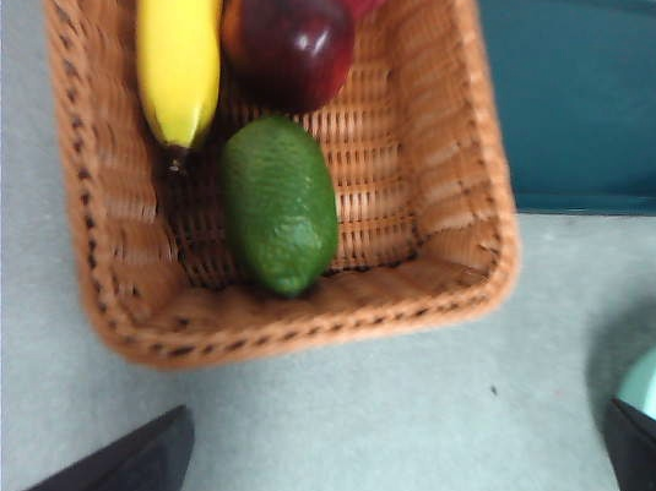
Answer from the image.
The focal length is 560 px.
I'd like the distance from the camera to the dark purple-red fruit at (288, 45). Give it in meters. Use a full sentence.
The camera is 0.255 metres from the dark purple-red fruit at (288, 45).
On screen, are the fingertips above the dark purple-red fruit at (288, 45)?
No.
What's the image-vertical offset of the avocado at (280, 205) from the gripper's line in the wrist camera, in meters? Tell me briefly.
I'd say 0.017 metres up.
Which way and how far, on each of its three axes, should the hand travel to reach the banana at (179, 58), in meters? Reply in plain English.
0.103 metres to the left, 0.079 metres up and 0.174 metres forward, gripper frame.
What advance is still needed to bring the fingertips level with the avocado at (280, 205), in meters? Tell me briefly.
Around 0.140 metres forward.
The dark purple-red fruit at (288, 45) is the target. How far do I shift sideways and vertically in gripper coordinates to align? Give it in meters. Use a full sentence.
It's 0.052 metres to the left and 0.084 metres up in the gripper's frame.
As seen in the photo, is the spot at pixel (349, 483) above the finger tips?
No.
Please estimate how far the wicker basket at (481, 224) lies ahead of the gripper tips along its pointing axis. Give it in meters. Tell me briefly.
That'd be 0.174 metres.
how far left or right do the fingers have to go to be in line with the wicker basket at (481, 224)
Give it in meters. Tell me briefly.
That's 0.040 metres to the right.
